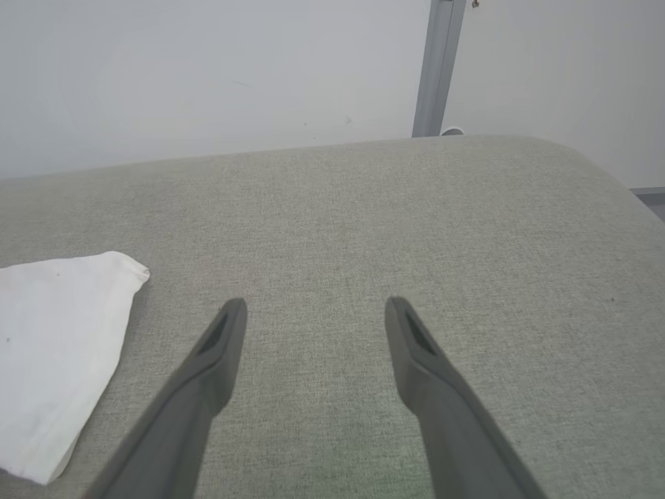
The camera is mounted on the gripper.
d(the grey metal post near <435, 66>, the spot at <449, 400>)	0.58m
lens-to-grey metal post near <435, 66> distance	0.54m
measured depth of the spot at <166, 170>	0.34m
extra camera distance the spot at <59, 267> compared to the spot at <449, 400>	0.14m
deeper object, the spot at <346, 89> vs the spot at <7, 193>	the spot at <346, 89>
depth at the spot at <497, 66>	0.56m
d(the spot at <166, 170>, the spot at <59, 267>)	0.16m
